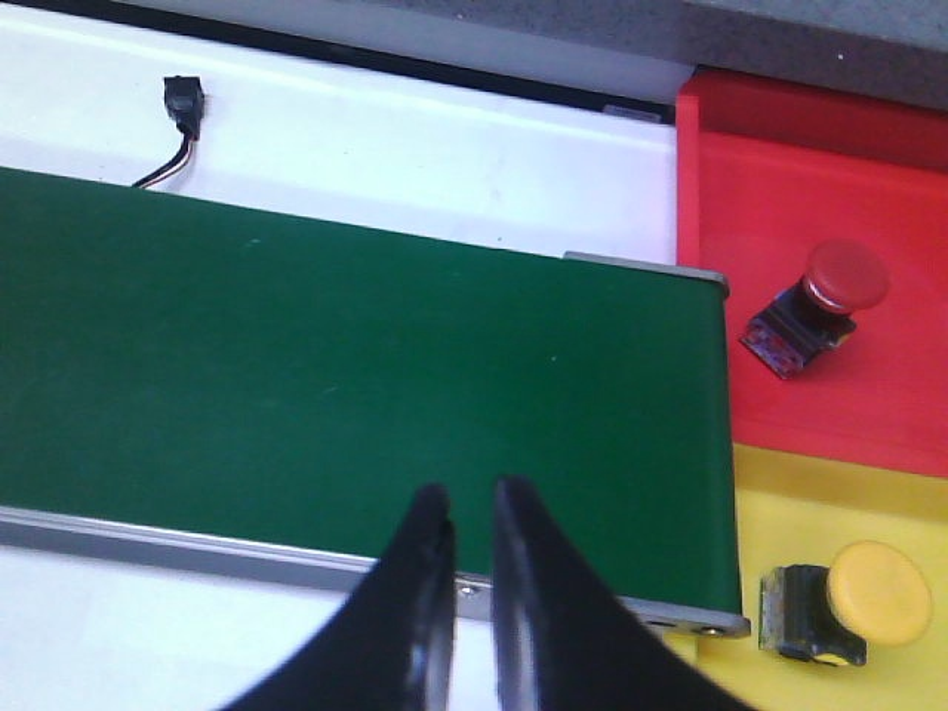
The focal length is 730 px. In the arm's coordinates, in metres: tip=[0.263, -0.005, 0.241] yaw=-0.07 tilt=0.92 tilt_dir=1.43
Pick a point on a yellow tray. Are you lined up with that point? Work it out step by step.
Yellow tray: at (805, 507)
Going straight down, the gripper lands at: (450, 679)
Error right in the image ≈ 0.176 m
Error up in the image ≈ 0.086 m
Image right, in the arm's axes = (cos(yaw), sin(yaw)) = (cos(-0.07), sin(-0.07)) = (0.998, -0.070)
Image up, in the arm's axes = (-sin(yaw), cos(yaw)) = (0.070, 0.998)
Move = error right × image right + error up × image up = 0.176 × (0.998, -0.070) + 0.086 × (0.070, 0.998) = (0.182, 0.074) m
New position = tip + move = (0.263, -0.005) + (0.182, 0.074) = (0.445, 0.069) m
Length of the move = √(0.182² + 0.074²) = 0.196 m
Lined up (within 0.02 m)? 0.196 ≥ 0.02, so no
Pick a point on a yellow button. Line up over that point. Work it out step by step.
Yellow button: at (880, 596)
Going straight down, the gripper lands at: (450, 679)
Error right in the image ≈ 0.157 m
Error up in the image ≈ 0.027 m
Image right, in the arm's axes = (cos(yaw), sin(yaw)) = (cos(-0.07), sin(-0.07)) = (0.998, -0.070)
Image up, in the arm's axes = (-sin(yaw), cos(yaw)) = (0.070, 0.998)
Move = error right × image right + error up × image up = 0.157 × (0.998, -0.070) + 0.027 × (0.070, 0.998) = (0.159, 0.016) m
New position = tip + move = (0.263, -0.005) + (0.159, 0.016) = (0.422, 0.011) m
Length of the move = √(0.159² + 0.016²) = 0.160 m
Lined up to begin with (within 0.02 m)? 0.160 ≥ 0.02, so no
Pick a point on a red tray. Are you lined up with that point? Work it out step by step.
Red tray: at (788, 166)
Going straight down, the gripper lands at: (450, 679)
Error right in the image ≈ 0.221 m
Error up in the image ≈ 0.310 m
Image right, in the arm's axes = (cos(yaw), sin(yaw)) = (cos(-0.07), sin(-0.07)) = (0.998, -0.070)
Image up, in the arm's axes = (-sin(yaw), cos(yaw)) = (0.070, 0.998)
Move = error right × image right + error up × image up = 0.221 × (0.998, -0.070) + 0.310 × (0.070, 0.998) = (0.242, 0.294) m
New position = tip + move = (0.263, -0.005) + (0.242, 0.294) = (0.505, 0.289) m
Length of the move = √(0.242² + 0.294²) = 0.381 m
Lined up (within 0.02 m)? 0.381 ≥ 0.02, so no
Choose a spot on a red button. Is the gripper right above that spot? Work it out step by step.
Red button: at (848, 277)
Going straight down, the gripper lands at: (450, 679)
Error right in the image ≈ 0.183 m
Error up in the image ≈ 0.168 m
Image right, in the arm's axes = (cos(yaw), sin(yaw)) = (cos(-0.07), sin(-0.07)) = (0.998, -0.070)
Image up, in the arm's axes = (-sin(yaw), cos(yaw)) = (0.070, 0.998)
Move = error right × image right + error up × image up = 0.183 × (0.998, -0.070) + 0.168 × (0.070, 0.998) = (0.194, 0.155) m
New position = tip + move = (0.263, -0.005) + (0.194, 0.155) = (0.457, 0.150) m
Length of the move = √(0.194² + 0.155²) = 0.248 m
Lined up (within 0.02 m)? 0.248 ≥ 0.02, so no
